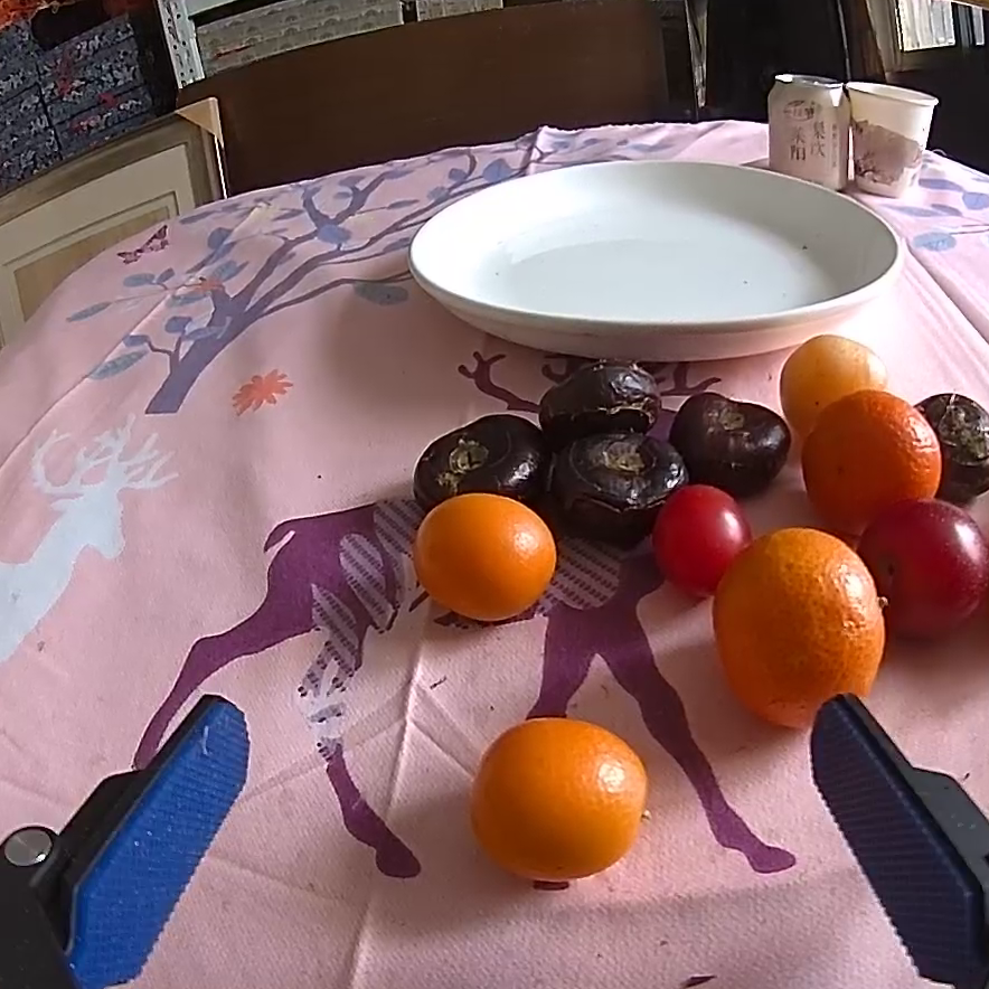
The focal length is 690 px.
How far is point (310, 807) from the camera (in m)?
0.158
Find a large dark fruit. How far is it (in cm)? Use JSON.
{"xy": [733, 444], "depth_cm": 21.6}
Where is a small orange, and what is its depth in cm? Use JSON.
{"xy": [558, 798], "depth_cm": 12.3}
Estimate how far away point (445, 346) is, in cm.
32.0
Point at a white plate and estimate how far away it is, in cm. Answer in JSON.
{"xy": [646, 257], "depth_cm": 36.3}
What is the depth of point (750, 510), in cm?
21.8
